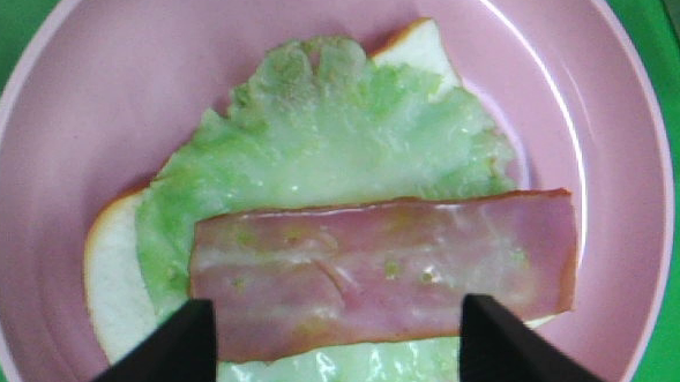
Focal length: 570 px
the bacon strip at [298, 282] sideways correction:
left 1 cm
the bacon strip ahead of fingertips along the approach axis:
5 cm
